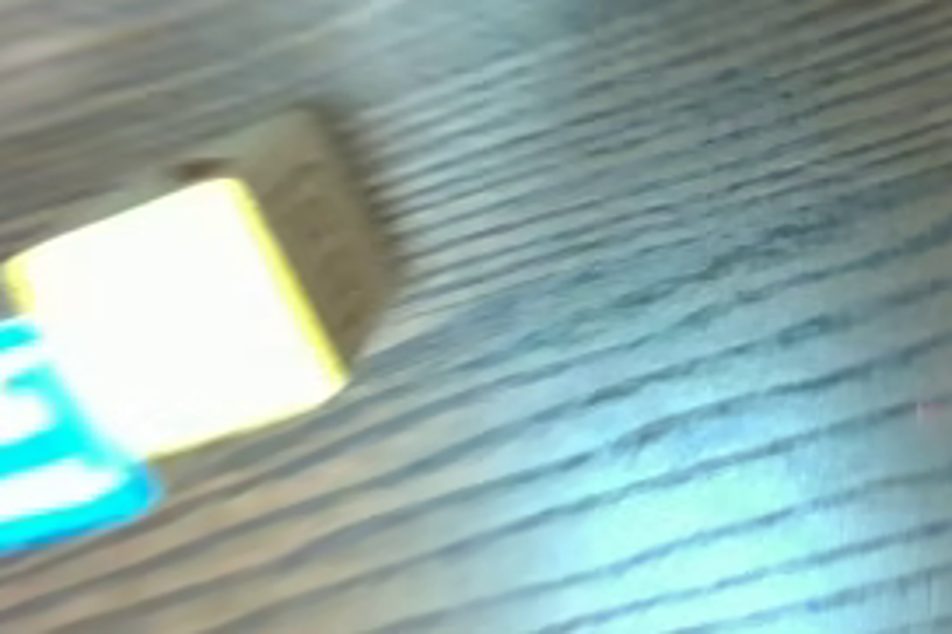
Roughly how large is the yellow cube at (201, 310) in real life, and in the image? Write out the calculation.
Actual size ~ 4.3 cm
Edge pixels: (67, 385), (368, 219)
Size in the image = sqrt((368 - 67)**2 + (385 - 219)**2) = 344 px
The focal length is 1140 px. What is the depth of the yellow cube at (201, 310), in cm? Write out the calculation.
Depth = focal length * actual size / size in the image = 1140 * 4.3 / 344 = 14.2 cm
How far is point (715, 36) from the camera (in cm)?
14.1
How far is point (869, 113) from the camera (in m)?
0.144
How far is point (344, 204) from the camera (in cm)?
15.1
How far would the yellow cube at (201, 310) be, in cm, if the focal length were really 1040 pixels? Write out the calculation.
Depth = focal length * actual size / size in the image = 1040 * 4.3 / 344 = 13.0 cm
